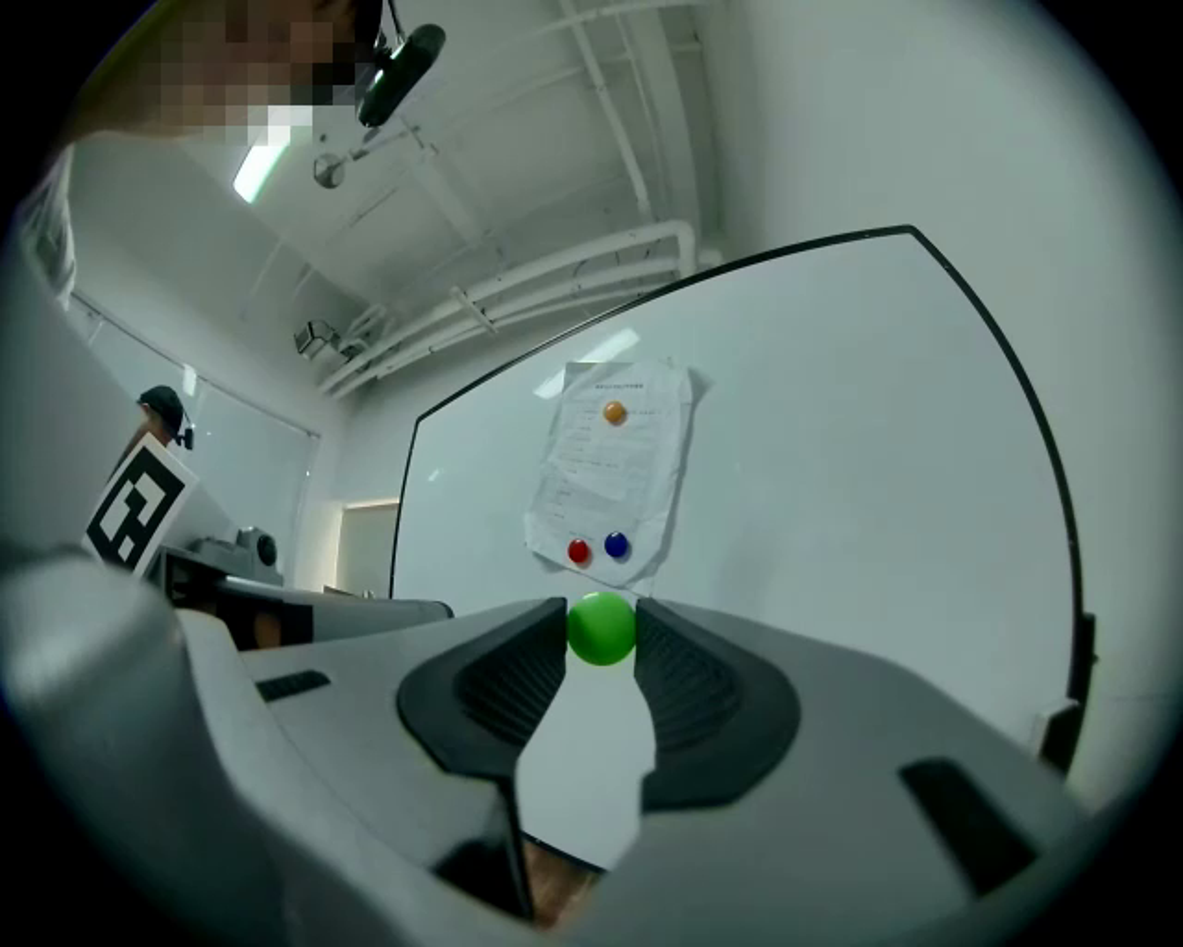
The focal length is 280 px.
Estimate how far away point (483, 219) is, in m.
1.599
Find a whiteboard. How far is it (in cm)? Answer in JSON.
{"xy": [840, 413], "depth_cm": 23.5}
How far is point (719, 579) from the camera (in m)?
0.257
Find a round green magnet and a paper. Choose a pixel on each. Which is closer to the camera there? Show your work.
Round green magnet: at (601, 622), depth: about 11.3 cm
Paper: at (610, 478), depth: about 35.5 cm
Compare the depths: 11.3 < 35.5
Closer: round green magnet
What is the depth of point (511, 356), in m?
1.748
